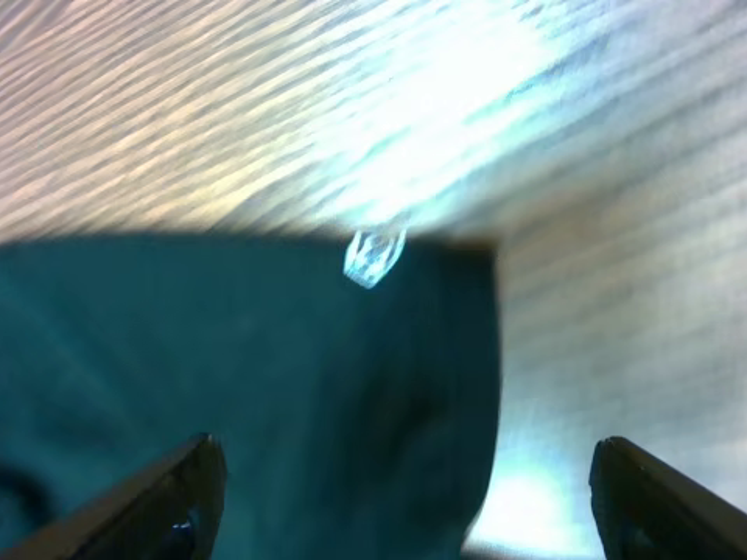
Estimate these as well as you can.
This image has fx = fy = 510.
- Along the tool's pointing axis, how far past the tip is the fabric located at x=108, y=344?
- 91 millimeters
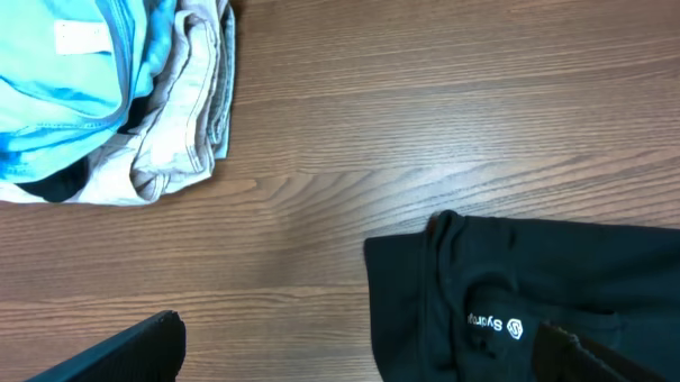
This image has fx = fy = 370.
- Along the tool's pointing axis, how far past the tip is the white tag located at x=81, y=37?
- 220 millimeters
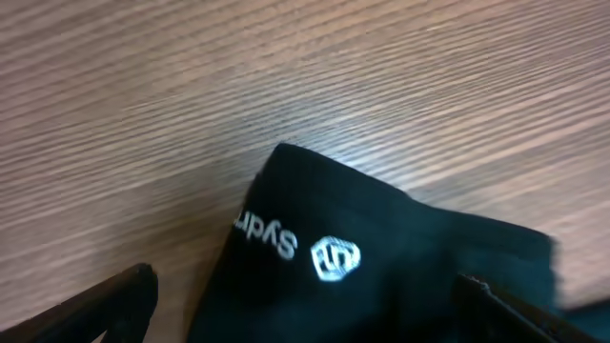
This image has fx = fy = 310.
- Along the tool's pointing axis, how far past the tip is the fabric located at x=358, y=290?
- 28 millimeters
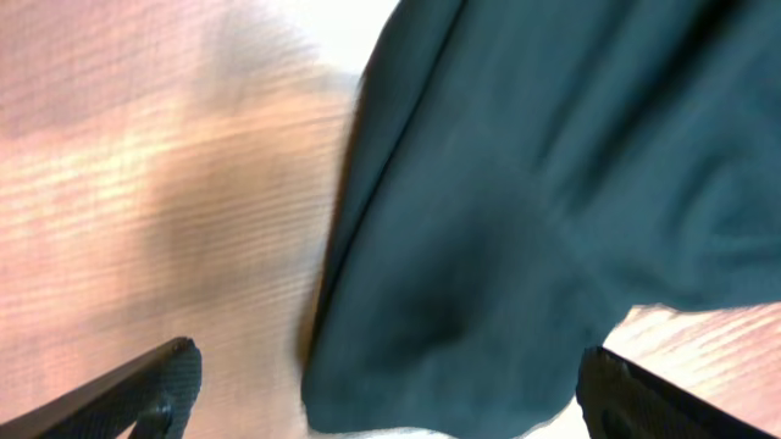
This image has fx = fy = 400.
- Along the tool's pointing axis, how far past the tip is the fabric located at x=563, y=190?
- 101 millimeters
